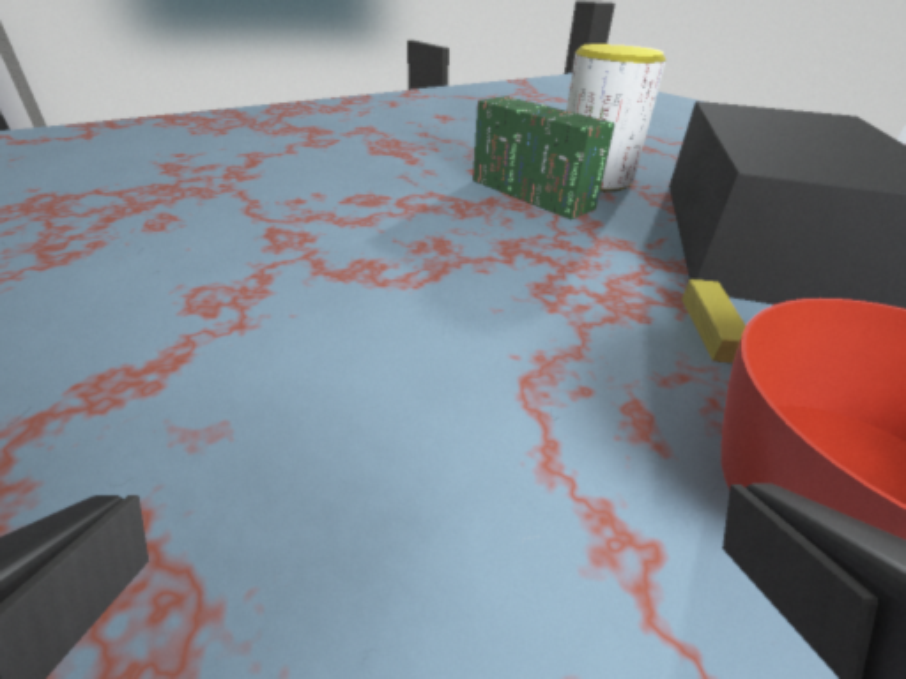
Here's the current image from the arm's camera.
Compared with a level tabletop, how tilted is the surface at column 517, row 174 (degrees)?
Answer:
90
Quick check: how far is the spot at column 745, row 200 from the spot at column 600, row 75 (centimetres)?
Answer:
18.7
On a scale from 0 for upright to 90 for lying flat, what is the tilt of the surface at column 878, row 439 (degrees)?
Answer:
89
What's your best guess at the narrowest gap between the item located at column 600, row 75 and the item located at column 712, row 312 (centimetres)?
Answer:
18.0
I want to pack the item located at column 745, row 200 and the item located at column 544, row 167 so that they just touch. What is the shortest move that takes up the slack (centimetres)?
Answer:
6.5
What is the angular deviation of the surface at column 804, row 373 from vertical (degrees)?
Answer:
15
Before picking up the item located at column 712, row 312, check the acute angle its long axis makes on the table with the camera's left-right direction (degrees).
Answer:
84
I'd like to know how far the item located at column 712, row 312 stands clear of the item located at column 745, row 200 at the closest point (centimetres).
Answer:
1.0
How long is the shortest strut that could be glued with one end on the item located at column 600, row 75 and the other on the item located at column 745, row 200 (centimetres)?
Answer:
3.3
